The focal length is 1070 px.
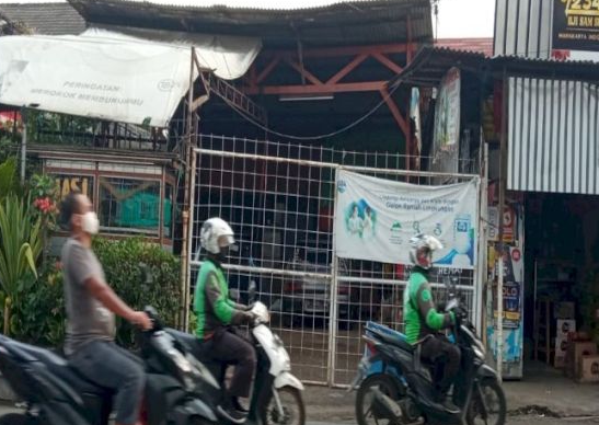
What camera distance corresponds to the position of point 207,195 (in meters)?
13.5

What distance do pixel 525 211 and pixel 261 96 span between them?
631 centimetres

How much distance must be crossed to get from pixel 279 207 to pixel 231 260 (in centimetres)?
90

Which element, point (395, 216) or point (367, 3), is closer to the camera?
point (395, 216)

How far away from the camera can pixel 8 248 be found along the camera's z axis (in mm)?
11513

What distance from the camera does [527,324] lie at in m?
15.4

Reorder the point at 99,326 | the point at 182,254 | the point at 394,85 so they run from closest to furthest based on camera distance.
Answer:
the point at 99,326 → the point at 182,254 → the point at 394,85

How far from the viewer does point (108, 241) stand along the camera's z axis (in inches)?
465

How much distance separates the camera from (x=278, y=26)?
58.3 feet

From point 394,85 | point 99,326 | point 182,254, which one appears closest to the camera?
point 99,326

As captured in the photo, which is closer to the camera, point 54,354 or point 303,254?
point 54,354

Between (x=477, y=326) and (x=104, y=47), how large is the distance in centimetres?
570

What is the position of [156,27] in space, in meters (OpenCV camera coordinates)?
(-2.44, -3.14, 18.30)

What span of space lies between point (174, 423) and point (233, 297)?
16.6 ft

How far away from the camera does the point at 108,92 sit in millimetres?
13003

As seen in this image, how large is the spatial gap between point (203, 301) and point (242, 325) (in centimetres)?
38

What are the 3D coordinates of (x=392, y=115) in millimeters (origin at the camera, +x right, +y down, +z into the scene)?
(1679, -1747, 19262)

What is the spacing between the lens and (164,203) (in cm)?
1283

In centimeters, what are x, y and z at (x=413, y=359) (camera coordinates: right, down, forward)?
(100, 130, 934)

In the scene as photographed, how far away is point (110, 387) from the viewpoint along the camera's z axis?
6.12m

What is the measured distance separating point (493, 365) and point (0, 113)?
703 centimetres

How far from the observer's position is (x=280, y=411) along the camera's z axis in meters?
8.74
